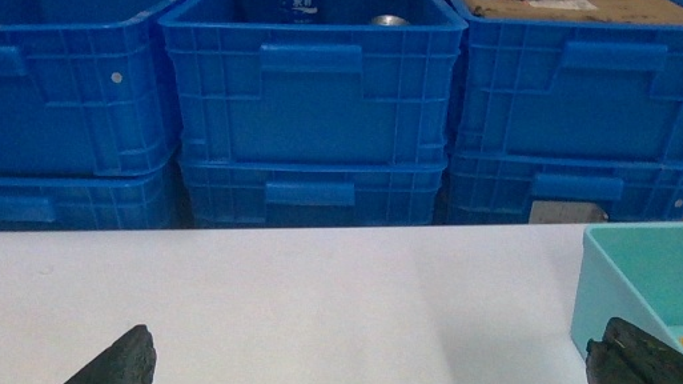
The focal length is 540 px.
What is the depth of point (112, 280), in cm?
51.4
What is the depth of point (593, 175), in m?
0.651
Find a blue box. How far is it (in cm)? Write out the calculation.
Position in the image: (344, 90)
Endpoints: (175, 68), (452, 68)
Apparent size = 452 - 175 = 277 px
Actual size ≈ 29.0 cm
Distance = focal length * actual size / apparent size = 540 * 29.0 / 277 = 56.5 cm
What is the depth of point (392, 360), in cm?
42.8
